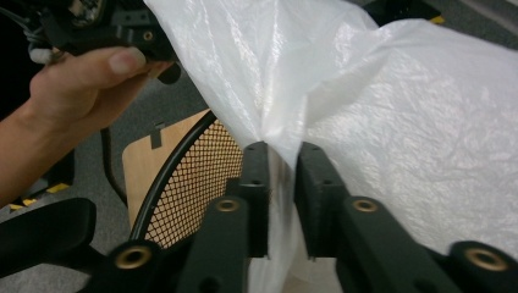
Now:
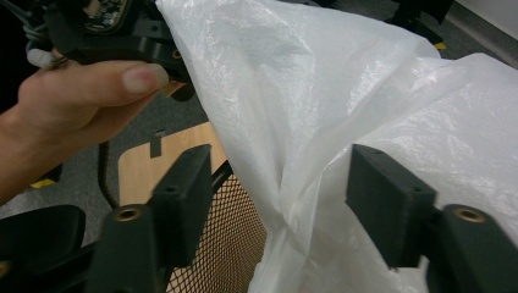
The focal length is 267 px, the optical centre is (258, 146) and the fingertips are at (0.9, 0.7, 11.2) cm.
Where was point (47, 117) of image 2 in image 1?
[55, 106]
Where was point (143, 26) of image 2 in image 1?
[119, 17]
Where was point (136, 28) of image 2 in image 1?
[113, 19]
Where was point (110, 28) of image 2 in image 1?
[92, 22]
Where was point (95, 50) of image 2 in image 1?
[83, 41]
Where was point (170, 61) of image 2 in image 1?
[142, 43]
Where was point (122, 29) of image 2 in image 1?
[102, 22]
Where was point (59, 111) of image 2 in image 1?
[64, 99]
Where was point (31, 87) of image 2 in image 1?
[39, 81]
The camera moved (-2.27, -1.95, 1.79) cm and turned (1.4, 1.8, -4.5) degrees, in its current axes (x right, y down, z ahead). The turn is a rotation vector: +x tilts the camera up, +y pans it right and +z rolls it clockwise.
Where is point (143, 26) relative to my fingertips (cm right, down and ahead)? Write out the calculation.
In image 1: (119, 17)
Lens distortion: small
With the camera's turn undone = (119, 17) rotated by (-1.4, -1.8, 4.5) degrees = (120, 12)
Shift in x = 120 - 143 = -23 px
Pixels from centre = 120 - 258 = -138 px
Depth = (focal length * move right - pixels from centre * move ahead) / shift = (267 * (-2.27) - (-138) * 1.79) / (-23) = (-606.09 - (-247.02)) / (-23) = -359.07 / (-23) = 15.6 cm
Right of the camera = (x - centre x) * depth / focal length = (143 - 258) * 15.6 / 267 = -6.7 cm
Down from the camera = (y - centre y) * depth / focal length = (26 - 146) * 15.6 / 267 = -7.0 cm
From the fingertips = (right, down, depth) - fingertips = (-6.7, -7.0, 15.6) - (0.9, 0.7, 11.2) = (-7.6, -7.7, 4.4) cm
Would the fingertips close on that exact spot? no
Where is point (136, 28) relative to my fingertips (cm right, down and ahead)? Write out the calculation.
In image 1: (113, 19)
Lens distortion: small
With the camera's turn undone = (113, 19) rotated by (-1.4, -1.8, 4.5) degrees = (114, 14)
Shift in x = 114 - 136 = -22 px
Pixels from centre = 114 - 258 = -144 px
Depth = (focal length * move right - pixels from centre * move ahead) / shift = (267 * (-2.27) - (-144) * 1.79) / (-22) = (-606.09 - (-257.76)) / (-22) = -348.33 / (-22) = 15.8 cm
Right of the camera = (x - centre x) * depth / focal length = (136 - 258) * 15.8 / 267 = -7.2 cm
Down from the camera = (y - centre y) * depth / focal length = (28 - 146) * 15.8 / 267 = -7.0 cm
From the fingertips = (right, down, depth) - fingertips = (-7.2, -7.0, 15.8) - (0.9, 0.7, 11.2) = (-8.1, -7.7, 4.6) cm
Would the fingertips close on that exact spot? no
